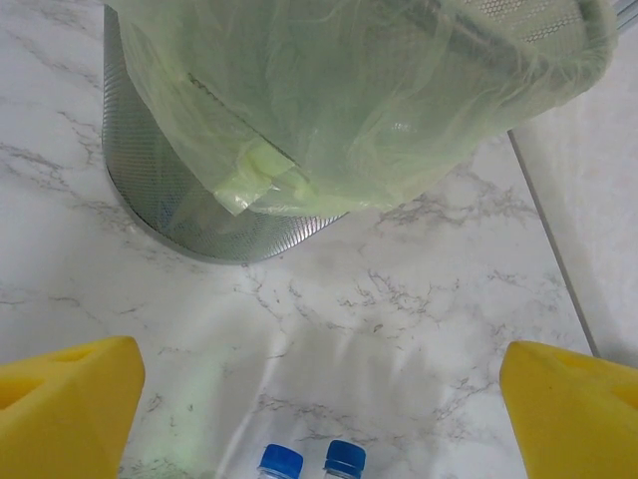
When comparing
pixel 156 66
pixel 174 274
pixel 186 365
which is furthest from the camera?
pixel 174 274

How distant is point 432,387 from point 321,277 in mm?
171

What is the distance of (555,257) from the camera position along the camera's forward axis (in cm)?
67.9

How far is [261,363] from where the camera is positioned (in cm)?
33.5

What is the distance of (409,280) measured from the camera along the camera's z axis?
462 mm

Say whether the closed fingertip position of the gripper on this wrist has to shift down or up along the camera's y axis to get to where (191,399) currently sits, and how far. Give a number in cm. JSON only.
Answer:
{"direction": "down", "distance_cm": 9.4}

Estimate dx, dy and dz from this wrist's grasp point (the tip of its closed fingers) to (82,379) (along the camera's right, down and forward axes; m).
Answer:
(-0.046, -0.003, -0.022)

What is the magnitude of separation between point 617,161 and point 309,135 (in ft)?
2.346

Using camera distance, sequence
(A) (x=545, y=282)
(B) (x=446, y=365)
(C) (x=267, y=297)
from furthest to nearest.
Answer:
(A) (x=545, y=282), (B) (x=446, y=365), (C) (x=267, y=297)

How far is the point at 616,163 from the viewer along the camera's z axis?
0.639 metres

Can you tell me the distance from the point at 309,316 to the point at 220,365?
96 millimetres

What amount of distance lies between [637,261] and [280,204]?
26.06 inches

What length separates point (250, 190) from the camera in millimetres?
201

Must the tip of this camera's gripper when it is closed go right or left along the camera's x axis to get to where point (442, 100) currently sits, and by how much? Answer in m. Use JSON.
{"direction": "right", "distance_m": 0.039}

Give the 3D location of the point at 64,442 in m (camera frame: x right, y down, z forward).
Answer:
(-0.045, 0.036, 0.069)

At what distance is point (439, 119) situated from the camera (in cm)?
13.5

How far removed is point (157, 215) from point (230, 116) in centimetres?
15.6

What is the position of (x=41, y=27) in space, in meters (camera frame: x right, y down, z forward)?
(-0.248, -0.189, 0.347)

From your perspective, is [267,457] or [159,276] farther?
[159,276]

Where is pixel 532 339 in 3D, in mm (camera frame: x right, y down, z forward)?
(301, 142, 541)

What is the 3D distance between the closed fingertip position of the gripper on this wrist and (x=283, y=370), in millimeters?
264

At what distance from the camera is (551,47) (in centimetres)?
22.1

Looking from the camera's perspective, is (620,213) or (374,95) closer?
(374,95)

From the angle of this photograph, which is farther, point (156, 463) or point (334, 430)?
point (334, 430)

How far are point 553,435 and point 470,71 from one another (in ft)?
0.321

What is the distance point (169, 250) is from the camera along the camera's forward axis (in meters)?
0.331

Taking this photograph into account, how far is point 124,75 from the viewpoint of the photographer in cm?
21.8
